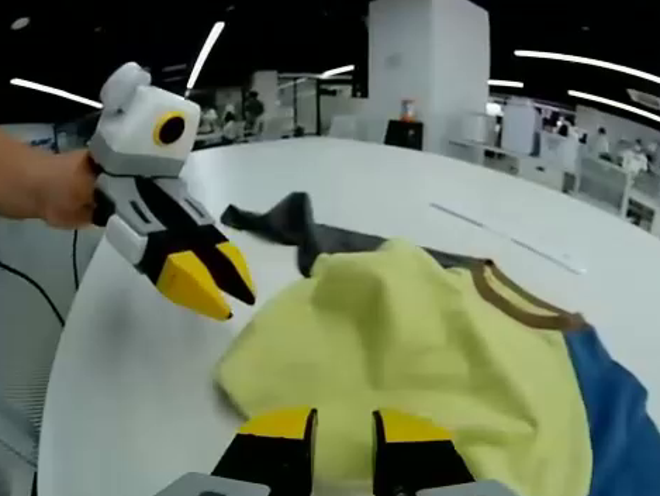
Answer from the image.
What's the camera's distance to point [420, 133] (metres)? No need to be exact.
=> ~2.63 m.
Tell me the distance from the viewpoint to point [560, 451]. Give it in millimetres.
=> ~97 mm.
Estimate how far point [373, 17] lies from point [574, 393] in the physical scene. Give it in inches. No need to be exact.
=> ~154 in.
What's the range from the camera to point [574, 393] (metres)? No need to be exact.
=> ~0.13 m.
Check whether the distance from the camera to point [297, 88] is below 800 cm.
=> Yes.
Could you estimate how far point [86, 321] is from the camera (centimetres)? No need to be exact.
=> ~22 cm.
